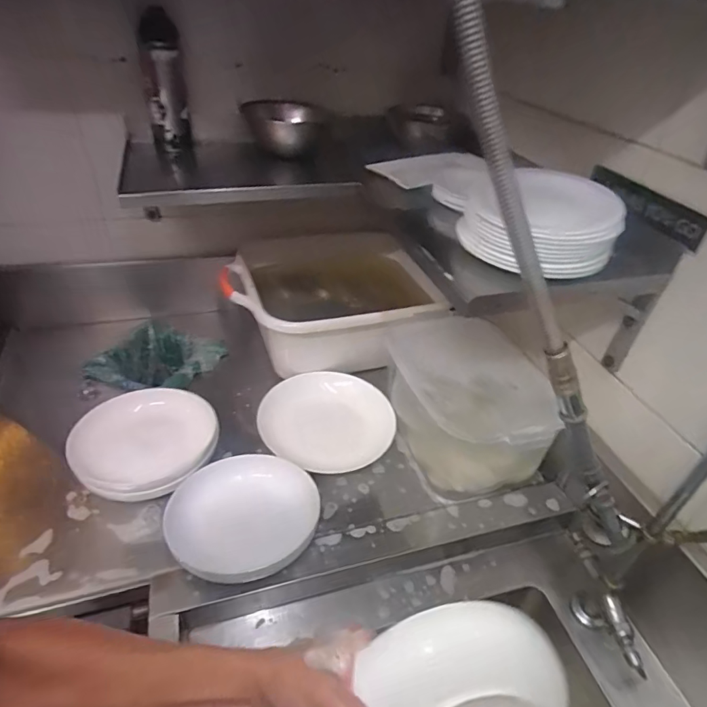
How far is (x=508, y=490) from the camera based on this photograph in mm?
802

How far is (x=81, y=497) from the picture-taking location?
72.1cm

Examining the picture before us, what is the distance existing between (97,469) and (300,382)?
1.198 feet

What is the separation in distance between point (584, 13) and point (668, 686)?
2.802 feet

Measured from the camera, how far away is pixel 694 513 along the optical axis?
1.931 feet

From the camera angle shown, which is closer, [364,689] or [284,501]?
[364,689]

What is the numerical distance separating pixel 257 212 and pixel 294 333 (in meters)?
0.31

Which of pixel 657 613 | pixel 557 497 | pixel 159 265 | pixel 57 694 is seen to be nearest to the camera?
pixel 57 694

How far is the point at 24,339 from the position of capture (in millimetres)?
1019

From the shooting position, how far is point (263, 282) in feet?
3.53

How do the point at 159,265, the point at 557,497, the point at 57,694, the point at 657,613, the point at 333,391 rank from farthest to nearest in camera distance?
1. the point at 159,265
2. the point at 333,391
3. the point at 557,497
4. the point at 657,613
5. the point at 57,694

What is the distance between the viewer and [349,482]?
800 mm

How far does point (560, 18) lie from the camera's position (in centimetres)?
57.1

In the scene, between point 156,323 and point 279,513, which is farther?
point 156,323

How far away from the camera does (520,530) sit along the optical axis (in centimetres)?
75.2

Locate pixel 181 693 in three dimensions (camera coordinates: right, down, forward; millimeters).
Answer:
(-132, 261, 362)

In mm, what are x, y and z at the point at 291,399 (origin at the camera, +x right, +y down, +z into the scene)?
(-116, 86, 884)

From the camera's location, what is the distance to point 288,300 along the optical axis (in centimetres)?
97.9

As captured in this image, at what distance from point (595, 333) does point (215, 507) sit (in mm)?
664

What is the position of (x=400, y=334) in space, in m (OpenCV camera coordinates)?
(0.092, -0.036, 0.922)

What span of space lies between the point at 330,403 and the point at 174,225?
49.6 cm

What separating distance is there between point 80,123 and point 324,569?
0.84 meters

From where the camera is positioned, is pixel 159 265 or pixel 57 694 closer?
pixel 57 694
